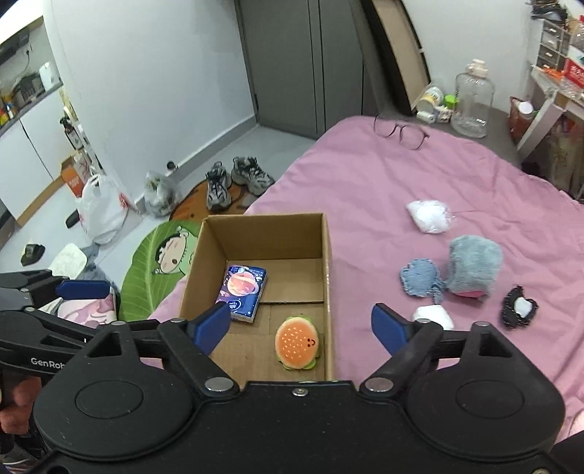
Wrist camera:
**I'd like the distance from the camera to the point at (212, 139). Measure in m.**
1.445

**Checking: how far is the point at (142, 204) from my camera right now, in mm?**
1196

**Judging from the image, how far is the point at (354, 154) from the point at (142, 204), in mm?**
1110

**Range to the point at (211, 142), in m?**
1.431

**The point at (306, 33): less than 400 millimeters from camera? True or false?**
false

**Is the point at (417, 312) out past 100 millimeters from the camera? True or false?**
true

